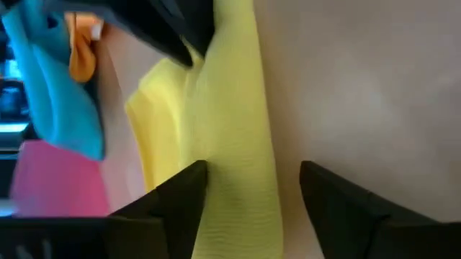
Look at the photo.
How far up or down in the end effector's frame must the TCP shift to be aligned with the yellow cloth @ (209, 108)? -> 2.6 centimetres up
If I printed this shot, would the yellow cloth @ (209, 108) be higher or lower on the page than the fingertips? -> Higher
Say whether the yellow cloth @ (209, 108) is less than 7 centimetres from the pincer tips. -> Yes
